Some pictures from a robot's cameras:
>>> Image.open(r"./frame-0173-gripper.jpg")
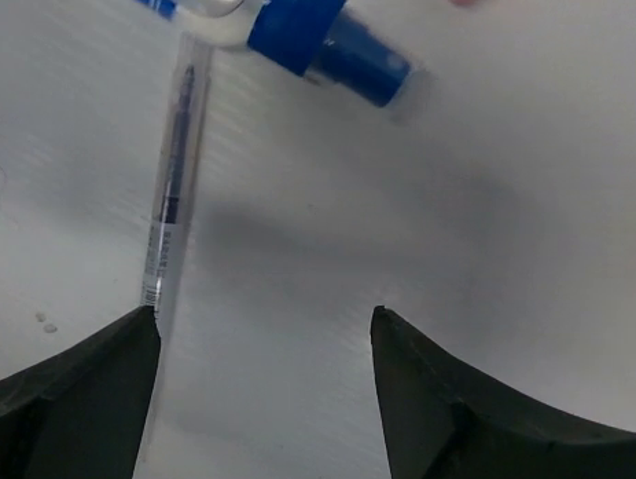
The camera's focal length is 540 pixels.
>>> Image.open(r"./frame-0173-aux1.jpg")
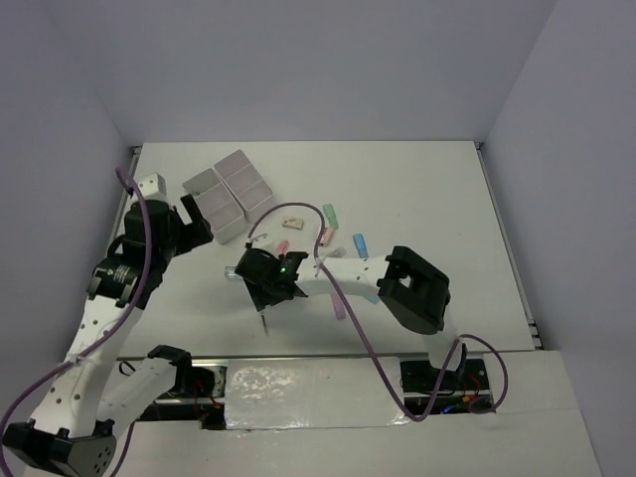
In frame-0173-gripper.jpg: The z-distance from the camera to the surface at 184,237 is 17 cm.
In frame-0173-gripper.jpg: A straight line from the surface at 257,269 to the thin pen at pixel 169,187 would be 4 cm long.
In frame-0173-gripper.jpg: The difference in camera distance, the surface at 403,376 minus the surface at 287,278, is -7 cm.
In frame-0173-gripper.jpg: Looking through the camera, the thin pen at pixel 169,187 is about 16 cm away.
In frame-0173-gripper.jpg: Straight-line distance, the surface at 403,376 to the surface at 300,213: 7 cm.
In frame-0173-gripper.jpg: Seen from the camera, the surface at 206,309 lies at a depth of 18 cm.
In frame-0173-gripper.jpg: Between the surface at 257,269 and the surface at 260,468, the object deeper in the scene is the surface at 260,468.
